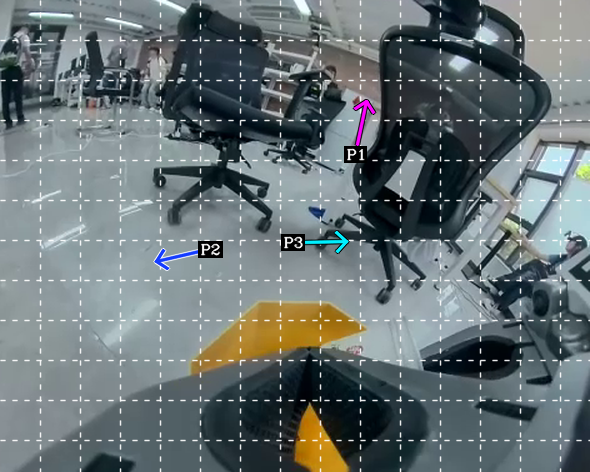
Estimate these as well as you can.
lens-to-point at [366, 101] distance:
3110 millimetres.
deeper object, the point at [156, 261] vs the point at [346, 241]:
The point at [346, 241].
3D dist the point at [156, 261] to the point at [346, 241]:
977 millimetres.
